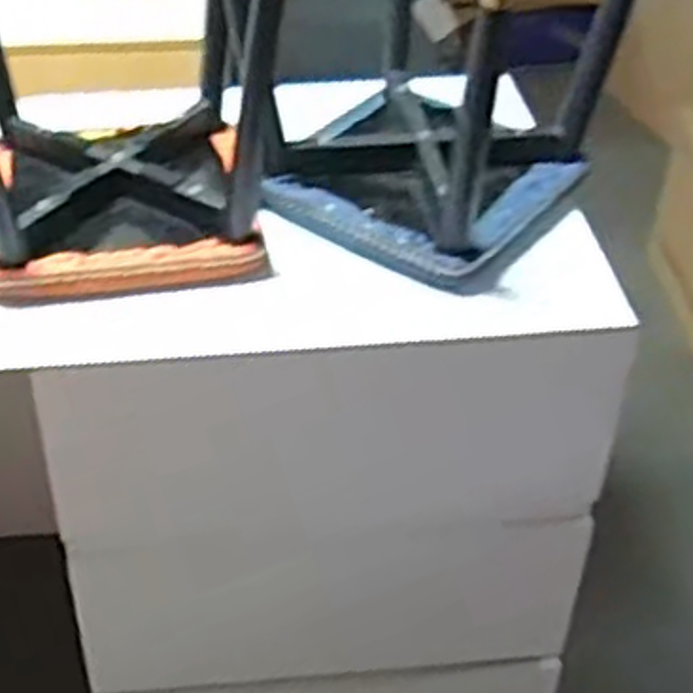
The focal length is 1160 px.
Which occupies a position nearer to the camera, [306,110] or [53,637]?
[306,110]

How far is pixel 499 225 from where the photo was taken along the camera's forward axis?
4.177 feet

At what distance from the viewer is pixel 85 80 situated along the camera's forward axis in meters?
1.398

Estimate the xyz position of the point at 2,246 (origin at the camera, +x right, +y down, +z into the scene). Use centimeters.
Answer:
(-34.7, -10.1, 115.5)

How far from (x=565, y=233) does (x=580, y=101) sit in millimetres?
150

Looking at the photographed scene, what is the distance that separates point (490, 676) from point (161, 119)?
2.820ft

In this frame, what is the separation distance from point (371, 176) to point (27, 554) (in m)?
0.845

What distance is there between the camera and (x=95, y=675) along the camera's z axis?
4.824 ft

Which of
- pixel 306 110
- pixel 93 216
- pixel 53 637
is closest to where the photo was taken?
pixel 93 216

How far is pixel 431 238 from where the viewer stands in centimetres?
122.0

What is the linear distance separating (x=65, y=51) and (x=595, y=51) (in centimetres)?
62.3

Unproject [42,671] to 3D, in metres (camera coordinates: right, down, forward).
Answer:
(-0.458, 0.488, 1.737)

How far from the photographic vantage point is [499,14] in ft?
3.309

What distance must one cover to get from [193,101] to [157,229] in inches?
6.80

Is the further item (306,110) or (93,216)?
(306,110)

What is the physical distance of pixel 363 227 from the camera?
1261 millimetres

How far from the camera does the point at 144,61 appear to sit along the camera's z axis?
54.80 inches

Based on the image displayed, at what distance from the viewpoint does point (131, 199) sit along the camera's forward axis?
1277mm

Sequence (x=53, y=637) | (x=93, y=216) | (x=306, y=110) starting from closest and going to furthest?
1. (x=93, y=216)
2. (x=306, y=110)
3. (x=53, y=637)

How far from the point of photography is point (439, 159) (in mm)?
1287

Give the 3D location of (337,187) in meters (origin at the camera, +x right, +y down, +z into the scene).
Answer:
(-0.011, -0.179, 1.308)

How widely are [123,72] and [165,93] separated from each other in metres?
0.063
